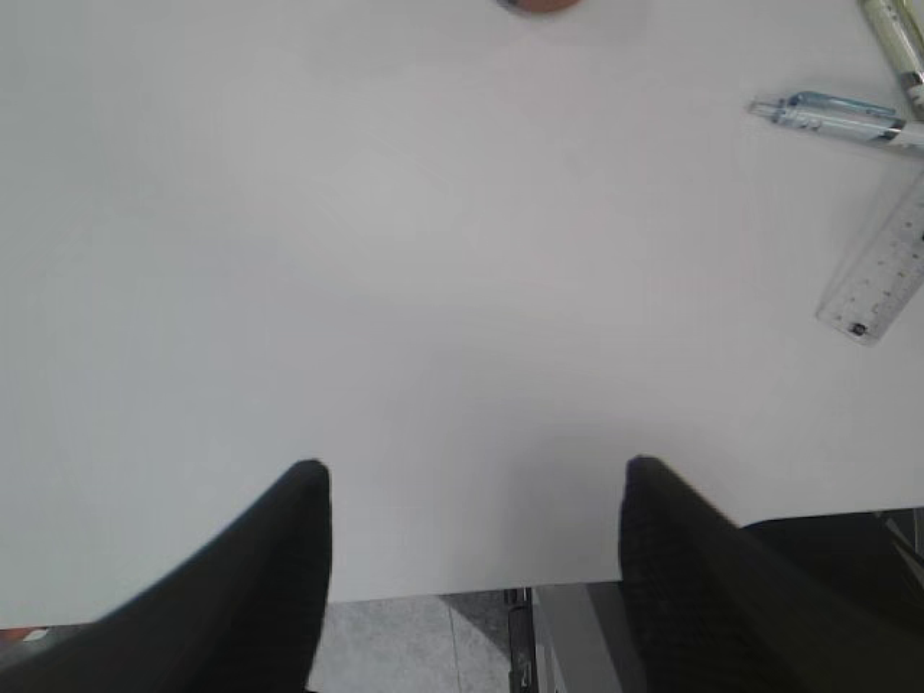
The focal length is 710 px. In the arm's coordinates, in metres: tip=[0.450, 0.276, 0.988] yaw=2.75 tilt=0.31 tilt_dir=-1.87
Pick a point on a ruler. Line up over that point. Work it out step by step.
Ruler: pixel (877, 288)
Going straight down, the gripper lands at: (483, 359)
Gap right in the picture ≈ 0.181 m
Gap up in the picture ≈ 0.036 m
Picture right, in the arm's axes = (cos(yaw), sin(yaw)) = (cos(2.75), sin(2.75)) = (-0.924, 0.382)
Picture up, in the arm's axes = (-sin(yaw), cos(yaw)) = (-0.382, -0.924)
Move = gap right × picture right + gap up × picture up = 0.181 × (-0.924, 0.382) + 0.036 × (-0.382, -0.924) = (-0.181, 0.036) m
Goal = tip + move = (0.450, 0.276) + (-0.181, 0.036) = (0.269, 0.312) m
Length of the move = √((-0.181)² + 0.036²) = 0.185 m
Lined up before the move (within 0.02 m)? 0.185 ≥ 0.02, so no
